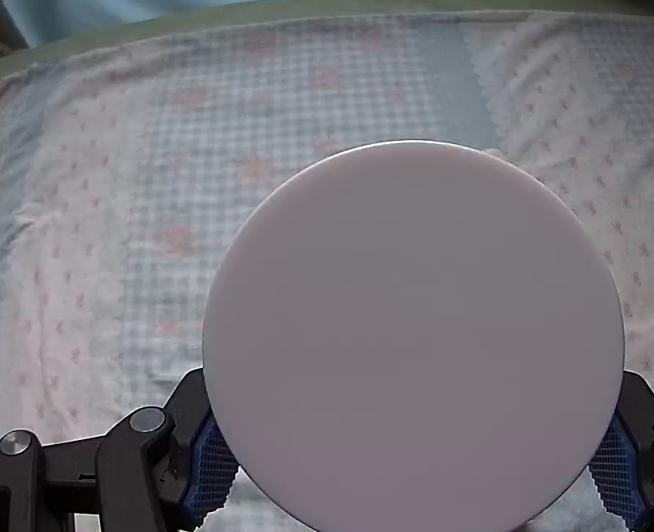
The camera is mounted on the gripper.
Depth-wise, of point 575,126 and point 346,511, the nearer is point 346,511.
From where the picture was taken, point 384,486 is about 3 inches away.
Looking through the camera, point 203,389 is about 4 inches away.
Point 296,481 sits 3 inches from the camera.
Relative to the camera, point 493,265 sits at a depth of 3 inches.
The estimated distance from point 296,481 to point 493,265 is 2 inches.
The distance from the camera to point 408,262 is 3 inches.
